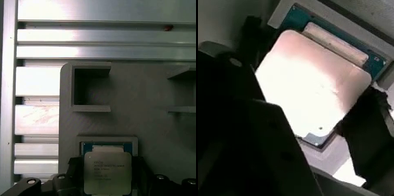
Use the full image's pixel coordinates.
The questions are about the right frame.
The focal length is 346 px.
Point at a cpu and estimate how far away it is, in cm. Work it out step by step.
Pixel: (312, 80)
Edge pixels: (264, 57), (346, 114)
Span in the image = sqrt((346 - 264)**2 + (114 - 57)**2) = 100 px
True span ~ 4.3 cm
Depth = focal length * true span / span in the image = 346 * 4.3 / 100 = 14.9 cm
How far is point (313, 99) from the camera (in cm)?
14.6
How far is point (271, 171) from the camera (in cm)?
7.3
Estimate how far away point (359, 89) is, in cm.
14.3
